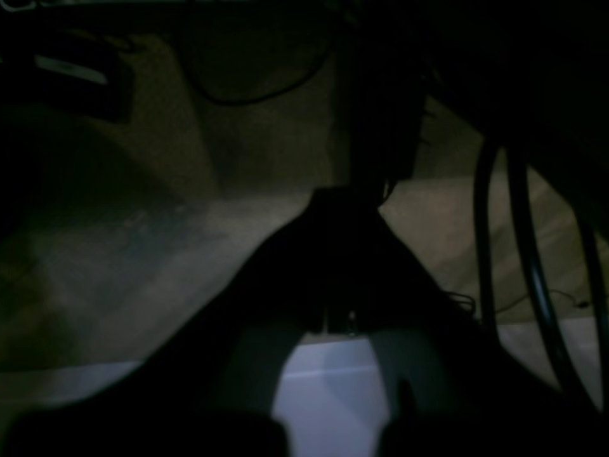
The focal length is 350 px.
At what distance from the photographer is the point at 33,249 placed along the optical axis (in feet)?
3.251

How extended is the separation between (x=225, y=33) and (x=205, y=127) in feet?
0.629

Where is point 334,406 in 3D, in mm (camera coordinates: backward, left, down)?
(-1190, -107, 622)

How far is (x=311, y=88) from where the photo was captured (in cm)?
69.0

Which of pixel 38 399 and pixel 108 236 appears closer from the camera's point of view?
pixel 108 236

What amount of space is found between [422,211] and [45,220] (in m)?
0.967

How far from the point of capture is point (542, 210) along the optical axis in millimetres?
954

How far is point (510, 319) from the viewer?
50.78 inches

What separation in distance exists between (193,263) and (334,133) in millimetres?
559

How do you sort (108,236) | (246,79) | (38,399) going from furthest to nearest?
(38,399) → (108,236) → (246,79)

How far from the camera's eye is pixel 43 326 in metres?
1.235

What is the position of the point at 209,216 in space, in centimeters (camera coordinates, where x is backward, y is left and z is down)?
(-90.6, 23.9, -3.1)

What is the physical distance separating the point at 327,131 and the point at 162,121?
34.5cm

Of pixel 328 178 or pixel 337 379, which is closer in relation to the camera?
pixel 328 178

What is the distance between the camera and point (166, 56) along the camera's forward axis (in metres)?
0.662

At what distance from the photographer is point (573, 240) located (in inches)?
40.65

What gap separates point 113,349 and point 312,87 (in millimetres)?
1204

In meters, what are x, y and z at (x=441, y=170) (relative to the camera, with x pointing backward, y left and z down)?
(-0.817, -0.334, -0.142)

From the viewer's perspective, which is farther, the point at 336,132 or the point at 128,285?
the point at 128,285

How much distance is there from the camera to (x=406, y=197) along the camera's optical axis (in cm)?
87.3

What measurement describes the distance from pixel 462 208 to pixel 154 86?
2.541ft

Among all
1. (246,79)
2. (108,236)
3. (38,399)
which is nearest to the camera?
(246,79)

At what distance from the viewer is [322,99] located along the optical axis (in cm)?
70.2
